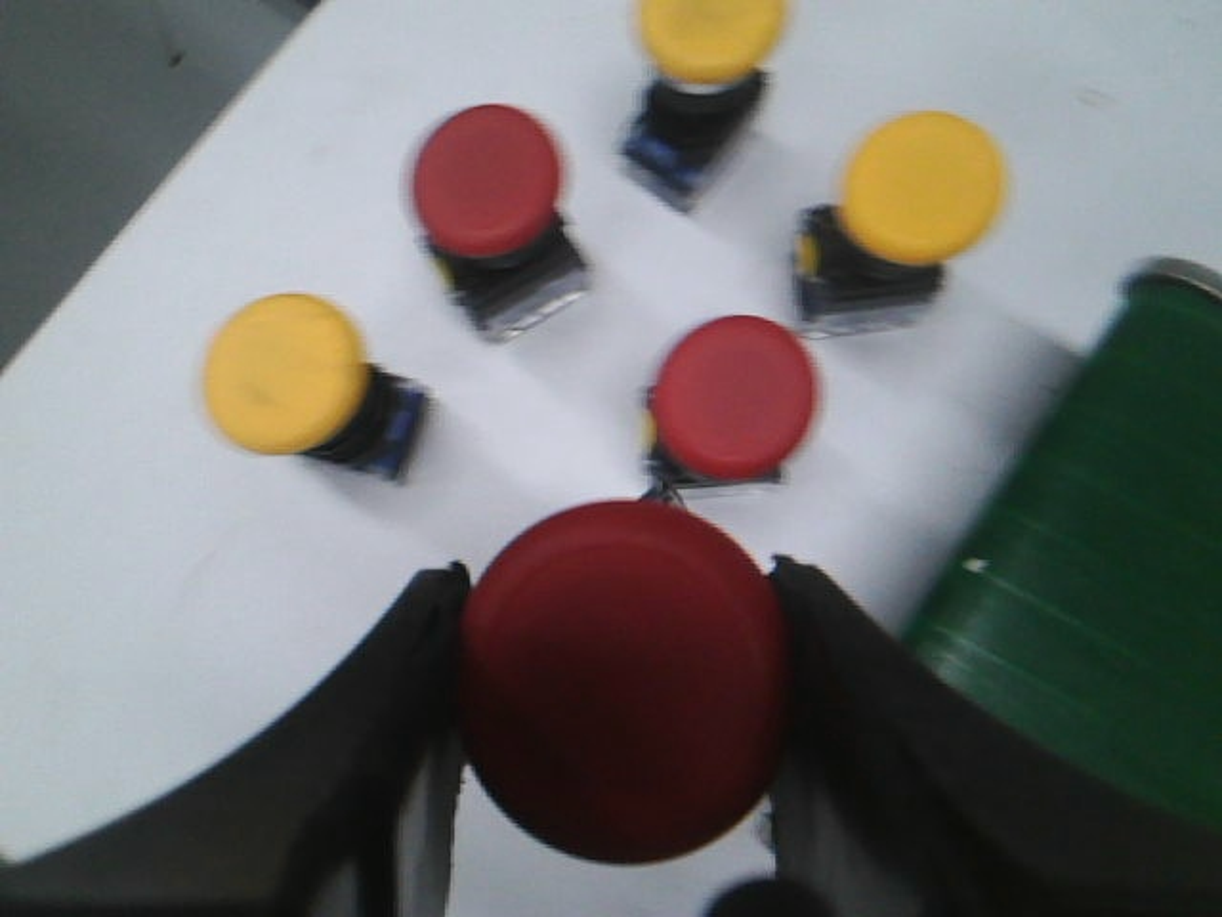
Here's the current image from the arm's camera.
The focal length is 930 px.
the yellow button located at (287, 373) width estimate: 0.038 metres
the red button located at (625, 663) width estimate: 0.036 metres
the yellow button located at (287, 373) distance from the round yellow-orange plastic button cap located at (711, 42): 0.128 metres
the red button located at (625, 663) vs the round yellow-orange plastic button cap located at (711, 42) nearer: the red button
